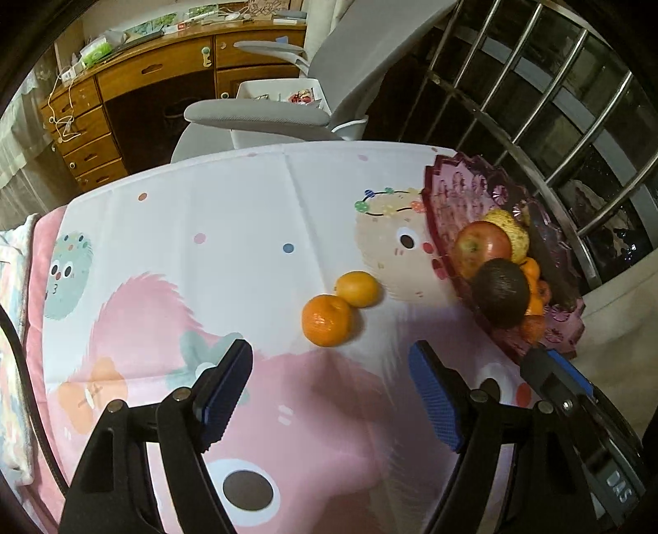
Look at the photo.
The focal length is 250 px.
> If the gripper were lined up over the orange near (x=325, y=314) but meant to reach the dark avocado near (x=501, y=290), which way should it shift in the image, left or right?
right
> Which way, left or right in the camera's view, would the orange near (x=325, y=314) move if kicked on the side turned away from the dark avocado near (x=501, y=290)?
right
